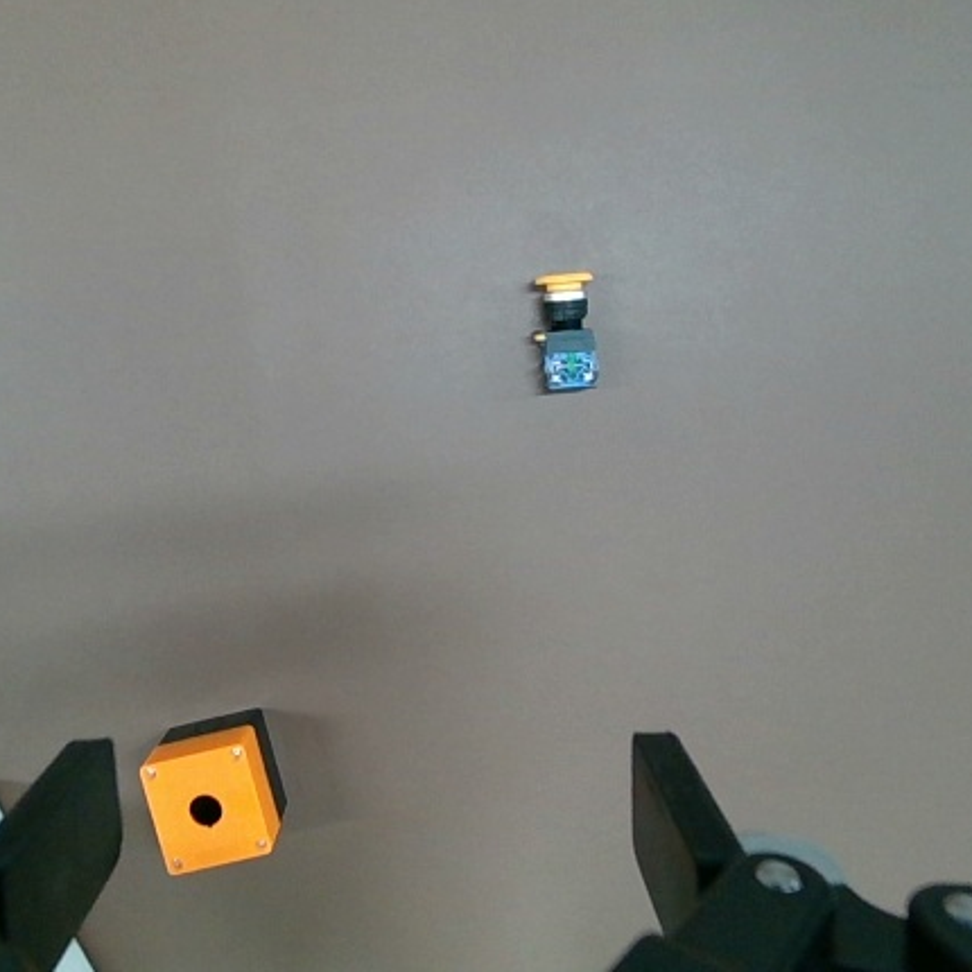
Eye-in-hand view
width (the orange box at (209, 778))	9 cm
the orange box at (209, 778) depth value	57 cm
